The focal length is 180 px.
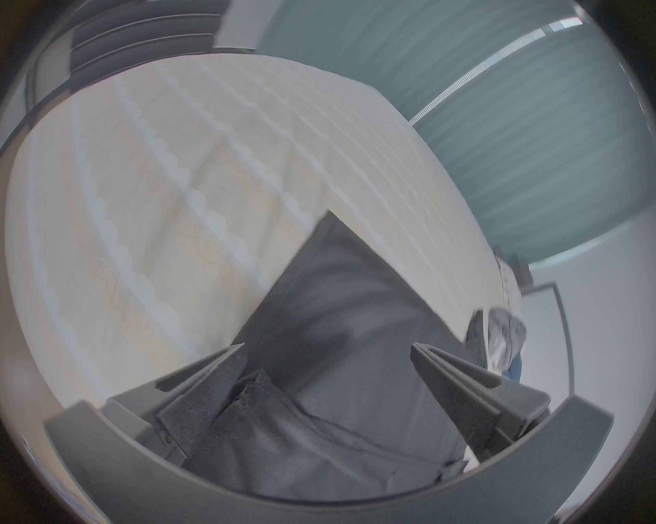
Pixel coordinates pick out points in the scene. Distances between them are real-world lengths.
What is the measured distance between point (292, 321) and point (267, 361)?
0.037m

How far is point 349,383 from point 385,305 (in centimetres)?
9.7

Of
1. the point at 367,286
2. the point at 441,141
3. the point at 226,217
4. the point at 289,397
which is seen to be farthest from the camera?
the point at 441,141

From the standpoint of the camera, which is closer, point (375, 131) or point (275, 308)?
point (275, 308)

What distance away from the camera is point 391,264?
24.5cm

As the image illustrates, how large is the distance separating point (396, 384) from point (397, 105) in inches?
62.92

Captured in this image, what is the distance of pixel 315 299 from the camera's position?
0.157 meters

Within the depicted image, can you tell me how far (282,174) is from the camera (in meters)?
0.189

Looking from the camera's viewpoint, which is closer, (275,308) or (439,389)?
(439,389)

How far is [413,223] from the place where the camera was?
33.0 centimetres

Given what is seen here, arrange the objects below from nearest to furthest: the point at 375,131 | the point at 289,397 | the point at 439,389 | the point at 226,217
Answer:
the point at 439,389, the point at 289,397, the point at 226,217, the point at 375,131

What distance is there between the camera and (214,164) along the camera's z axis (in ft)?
0.477

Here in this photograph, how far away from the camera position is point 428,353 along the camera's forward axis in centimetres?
7.8

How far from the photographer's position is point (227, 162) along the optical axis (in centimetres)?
15.5

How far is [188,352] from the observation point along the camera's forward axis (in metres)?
0.095

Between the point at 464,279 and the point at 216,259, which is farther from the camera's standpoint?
the point at 464,279

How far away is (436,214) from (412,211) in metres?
0.151

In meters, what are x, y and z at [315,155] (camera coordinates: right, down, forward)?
(-0.017, -0.153, 0.232)

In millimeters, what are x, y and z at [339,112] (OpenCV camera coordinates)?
(30, -357, 344)

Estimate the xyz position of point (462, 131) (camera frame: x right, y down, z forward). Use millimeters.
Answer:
(954, -919, 876)

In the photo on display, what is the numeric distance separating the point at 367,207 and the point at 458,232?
0.474 m

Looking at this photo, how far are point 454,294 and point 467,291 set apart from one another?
119mm

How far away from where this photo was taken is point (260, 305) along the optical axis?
0.134 m
